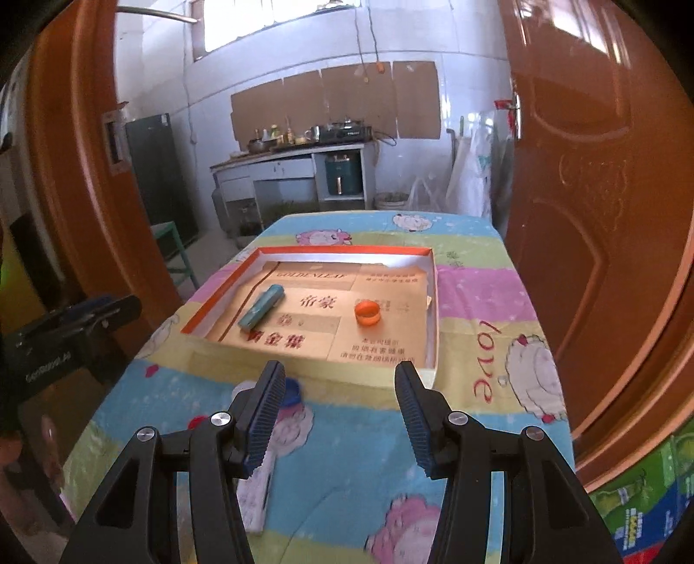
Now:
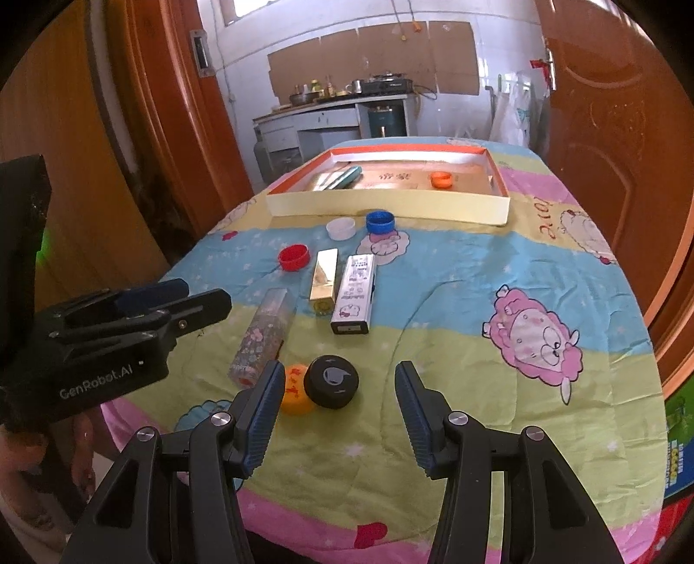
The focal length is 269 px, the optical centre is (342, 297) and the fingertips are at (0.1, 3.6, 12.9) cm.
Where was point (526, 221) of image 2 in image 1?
[460, 377]
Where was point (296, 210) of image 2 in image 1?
[209, 353]
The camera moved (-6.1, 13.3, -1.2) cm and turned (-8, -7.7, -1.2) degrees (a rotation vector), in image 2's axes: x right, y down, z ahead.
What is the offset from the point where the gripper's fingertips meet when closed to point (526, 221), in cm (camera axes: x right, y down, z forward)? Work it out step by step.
In image 1: (460, 377)
Lens distortion: too large to triangulate
Depth by eye ≈ 24.1 cm
Right of the camera ≈ 20.8 cm
Down from the camera ≈ -8.5 cm
Offset = (right, down, depth) − fingertips = (20.8, -8.5, 24.1) − (0.1, 3.6, 12.9) = (20.7, -12.1, 11.2) cm
If I closed now, would that point be between the fingertips? no
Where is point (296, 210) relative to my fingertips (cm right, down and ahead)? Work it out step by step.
In image 1: (209, 353)
Lens distortion: too large to triangulate
Depth by eye ≈ 33.0 cm
Right of the camera ≈ -5.9 cm
Down from the camera ≈ -11.1 cm
Offset = (right, down, depth) − fingertips = (-5.9, -11.1, 33.0) − (0.1, 3.6, 12.9) = (-6.0, -14.7, 20.1) cm
If I closed now, would that point be between the fingertips? no
